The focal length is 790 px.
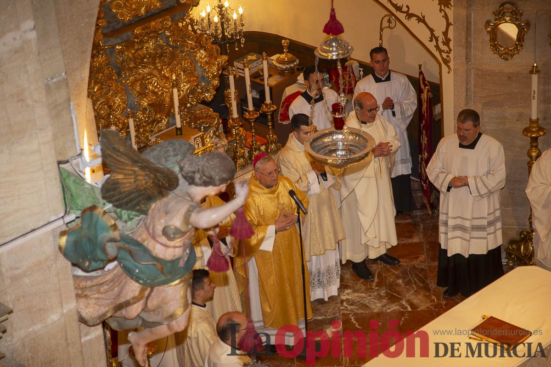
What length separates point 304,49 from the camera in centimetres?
1221

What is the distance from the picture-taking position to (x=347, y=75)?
9.95 meters

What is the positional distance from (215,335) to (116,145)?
3090 mm

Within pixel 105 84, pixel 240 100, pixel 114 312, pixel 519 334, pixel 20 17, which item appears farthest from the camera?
pixel 240 100

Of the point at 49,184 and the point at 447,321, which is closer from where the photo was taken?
the point at 49,184

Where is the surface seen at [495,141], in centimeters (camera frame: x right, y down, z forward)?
(224, -42, 799)

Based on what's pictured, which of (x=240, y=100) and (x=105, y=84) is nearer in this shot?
(x=105, y=84)

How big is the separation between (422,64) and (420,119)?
1122mm

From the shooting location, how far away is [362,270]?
9.01 m

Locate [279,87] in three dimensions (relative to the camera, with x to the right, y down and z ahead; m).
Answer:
(0.06, -1.34, 10.99)

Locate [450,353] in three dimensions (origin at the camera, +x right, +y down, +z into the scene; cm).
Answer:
(133, 130, 600)

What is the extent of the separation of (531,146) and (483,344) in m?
2.78

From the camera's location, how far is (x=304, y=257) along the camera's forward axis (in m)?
7.62

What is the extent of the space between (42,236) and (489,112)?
6278 mm

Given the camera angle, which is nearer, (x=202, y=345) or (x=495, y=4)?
(x=202, y=345)

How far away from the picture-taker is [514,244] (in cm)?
893

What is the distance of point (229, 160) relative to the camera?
11.5 ft

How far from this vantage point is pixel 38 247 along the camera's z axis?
3.47m

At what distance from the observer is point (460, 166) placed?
8.16m

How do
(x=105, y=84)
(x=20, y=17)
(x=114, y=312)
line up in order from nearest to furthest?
(x=20, y=17), (x=114, y=312), (x=105, y=84)

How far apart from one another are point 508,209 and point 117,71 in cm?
462

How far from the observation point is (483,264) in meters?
8.37

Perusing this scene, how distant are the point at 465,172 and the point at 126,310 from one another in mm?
5179
